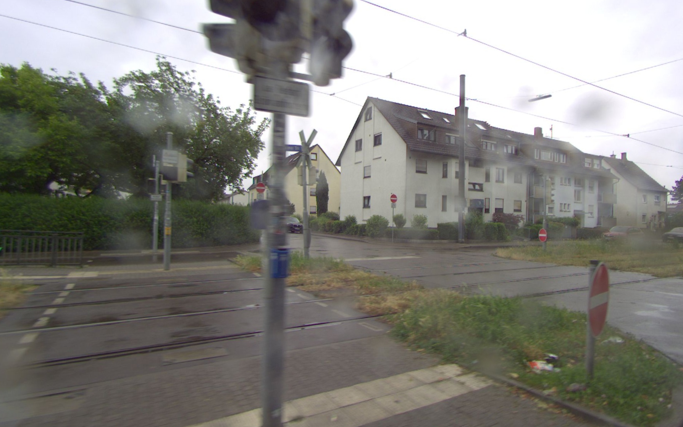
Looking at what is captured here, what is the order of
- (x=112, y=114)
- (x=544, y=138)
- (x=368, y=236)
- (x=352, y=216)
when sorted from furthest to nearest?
1. (x=544, y=138)
2. (x=352, y=216)
3. (x=368, y=236)
4. (x=112, y=114)

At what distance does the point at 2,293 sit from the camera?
702cm

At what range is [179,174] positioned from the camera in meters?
10.5

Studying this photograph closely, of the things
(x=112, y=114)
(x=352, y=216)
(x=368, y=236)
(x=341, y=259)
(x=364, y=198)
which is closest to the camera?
(x=341, y=259)

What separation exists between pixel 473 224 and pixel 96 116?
931 inches

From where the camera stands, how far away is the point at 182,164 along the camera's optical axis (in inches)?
418

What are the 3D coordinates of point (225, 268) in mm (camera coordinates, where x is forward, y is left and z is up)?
(10693, 3287, -1495)

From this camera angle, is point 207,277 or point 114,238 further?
point 114,238

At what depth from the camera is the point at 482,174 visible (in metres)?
34.7

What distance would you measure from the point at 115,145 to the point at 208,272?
31.5 feet

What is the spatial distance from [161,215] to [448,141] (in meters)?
26.5

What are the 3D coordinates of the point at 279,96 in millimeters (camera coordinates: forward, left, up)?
(2551, 418, 758)

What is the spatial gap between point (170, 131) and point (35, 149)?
4.82 metres

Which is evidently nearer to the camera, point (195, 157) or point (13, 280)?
point (13, 280)

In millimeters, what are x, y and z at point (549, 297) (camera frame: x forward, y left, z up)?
(17260, -9655, -3746)

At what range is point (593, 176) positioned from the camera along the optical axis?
146ft

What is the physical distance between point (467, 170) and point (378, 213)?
1064 cm

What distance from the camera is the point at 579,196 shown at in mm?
43428

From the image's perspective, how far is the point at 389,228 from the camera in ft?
88.2

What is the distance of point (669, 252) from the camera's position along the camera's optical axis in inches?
743

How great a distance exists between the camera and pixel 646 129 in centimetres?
1206

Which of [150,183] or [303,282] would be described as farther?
[150,183]

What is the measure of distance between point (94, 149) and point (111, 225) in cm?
304
